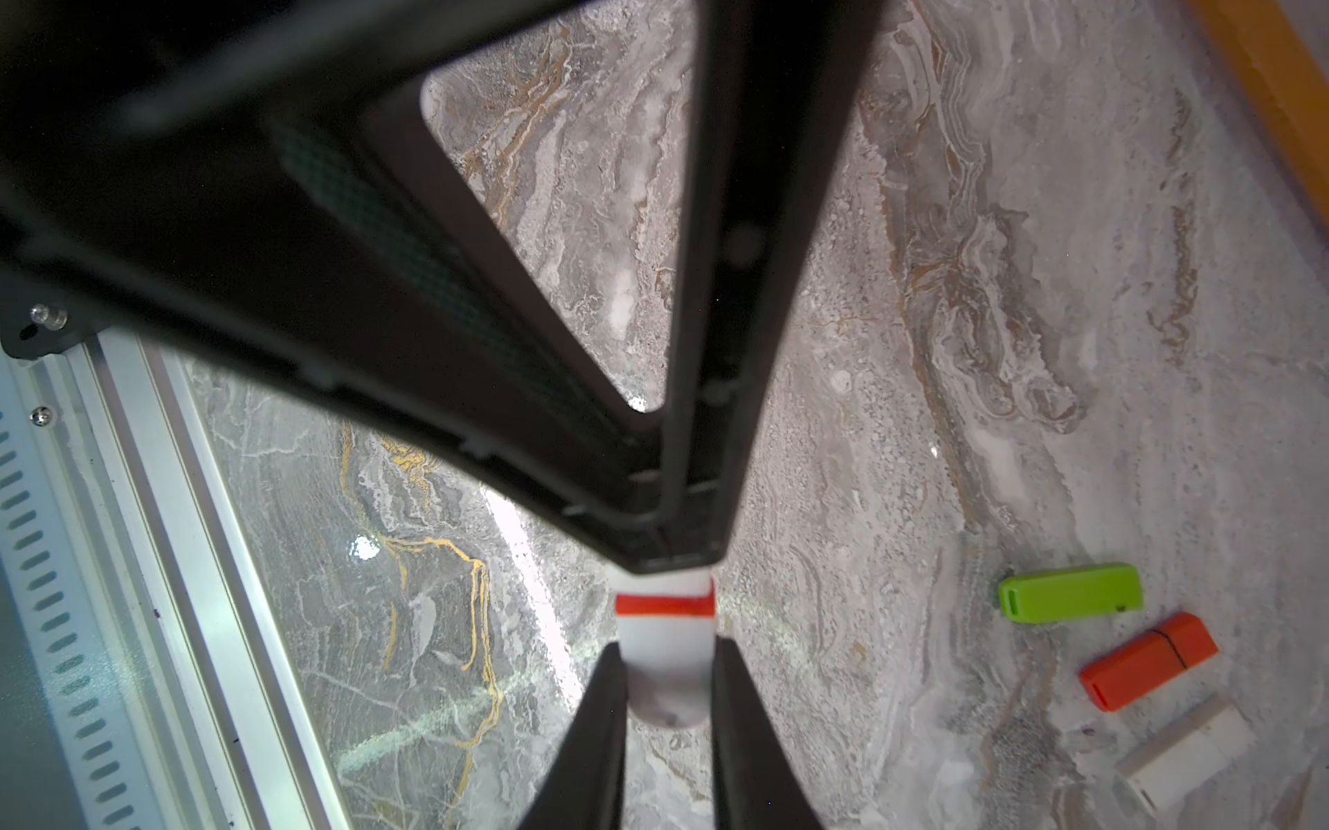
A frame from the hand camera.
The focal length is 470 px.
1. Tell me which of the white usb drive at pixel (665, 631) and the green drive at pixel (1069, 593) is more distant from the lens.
the green drive
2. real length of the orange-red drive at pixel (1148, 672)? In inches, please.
2.3 in
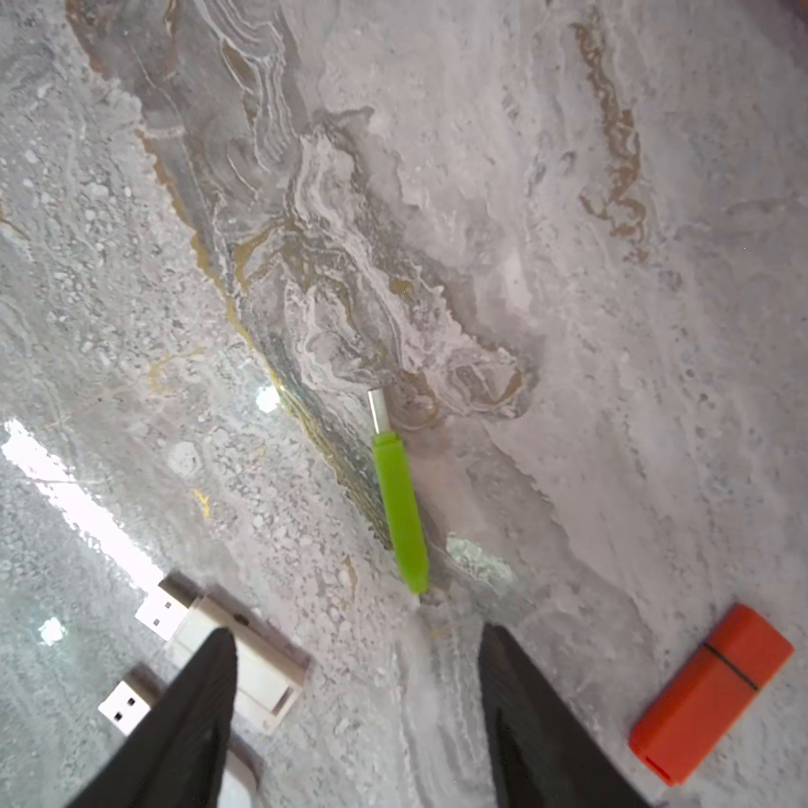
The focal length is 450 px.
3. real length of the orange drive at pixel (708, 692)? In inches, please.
2.2 in
